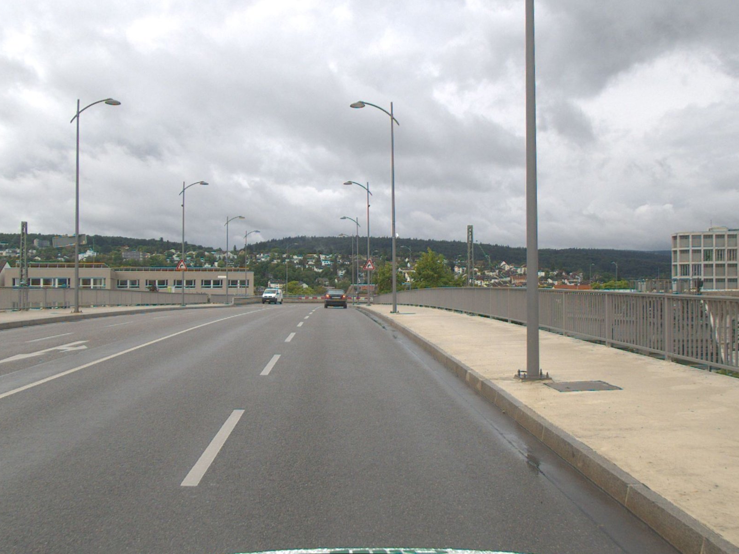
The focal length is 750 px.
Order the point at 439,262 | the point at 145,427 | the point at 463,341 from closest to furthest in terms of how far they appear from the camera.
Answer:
1. the point at 145,427
2. the point at 463,341
3. the point at 439,262

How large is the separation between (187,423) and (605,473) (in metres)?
4.39

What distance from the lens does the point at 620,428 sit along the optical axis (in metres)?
7.27

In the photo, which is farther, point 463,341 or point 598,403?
point 463,341

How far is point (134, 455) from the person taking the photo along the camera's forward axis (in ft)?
21.6

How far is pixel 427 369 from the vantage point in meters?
12.6

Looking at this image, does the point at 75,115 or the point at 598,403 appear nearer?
the point at 598,403

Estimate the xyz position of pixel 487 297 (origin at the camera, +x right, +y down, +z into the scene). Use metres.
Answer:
(3.87, 0.63, 24.71)

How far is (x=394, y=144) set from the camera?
31.9 metres

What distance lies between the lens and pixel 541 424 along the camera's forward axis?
761 cm

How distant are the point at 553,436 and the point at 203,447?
10.7 ft

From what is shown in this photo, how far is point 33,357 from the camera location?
44.8ft

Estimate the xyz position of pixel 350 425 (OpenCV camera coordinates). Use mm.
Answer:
(-208, 1547, 8139)

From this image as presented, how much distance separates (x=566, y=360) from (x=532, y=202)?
3446 millimetres

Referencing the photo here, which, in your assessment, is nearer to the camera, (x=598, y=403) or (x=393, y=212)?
(x=598, y=403)

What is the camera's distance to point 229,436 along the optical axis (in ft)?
24.3

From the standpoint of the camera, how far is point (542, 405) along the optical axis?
855 cm

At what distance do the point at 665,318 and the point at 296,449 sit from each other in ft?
23.1

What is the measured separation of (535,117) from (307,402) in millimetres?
4620

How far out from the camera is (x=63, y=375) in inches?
435

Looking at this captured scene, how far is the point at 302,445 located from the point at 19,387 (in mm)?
5083

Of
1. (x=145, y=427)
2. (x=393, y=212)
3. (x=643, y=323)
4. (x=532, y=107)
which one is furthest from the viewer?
(x=393, y=212)

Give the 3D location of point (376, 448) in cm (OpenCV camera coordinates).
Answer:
(7, 154, 705)
